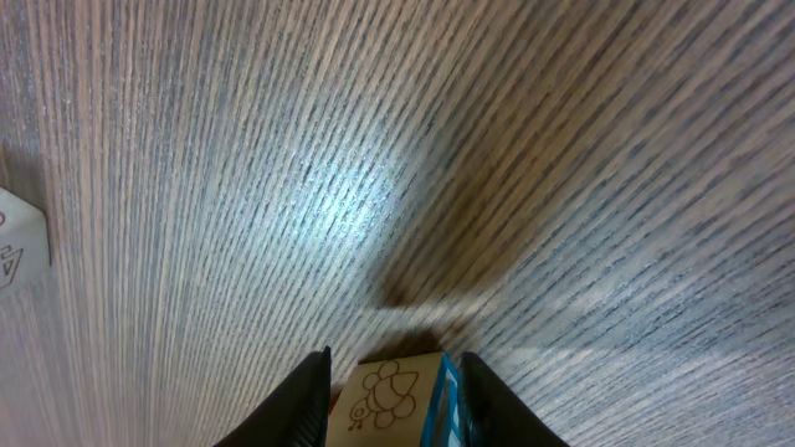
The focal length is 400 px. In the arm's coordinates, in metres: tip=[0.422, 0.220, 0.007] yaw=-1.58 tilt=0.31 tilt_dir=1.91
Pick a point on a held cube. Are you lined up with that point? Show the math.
Held cube: at (388, 395)
Going straight down, the gripper lands at: (410, 324)
Error right in the image ~ -0.001 m
Error up in the image ~ -0.011 m
Image right, in the arm's axes = (cos(yaw), sin(yaw)) = (cos(-1.58), sin(-1.58)) = (-0.009, -1.000)
Image up, in the arm's axes = (-sin(yaw), cos(yaw)) = (1.000, -0.009)
Move = error right * image right + error up * image up = -0.001 * (-0.009, -1.000) + (-0.011) * (1.000, -0.009) = (-0.011, 0.001) m
Goal = tip + move = (0.422, 0.220) + (-0.011, 0.001) = (0.411, 0.221) m
Distance to move = sqrt((-0.011)**2 + 0.001**2) = 0.011 m
Lined up (within 0.02 m)? 0.011 < 0.02, so yes
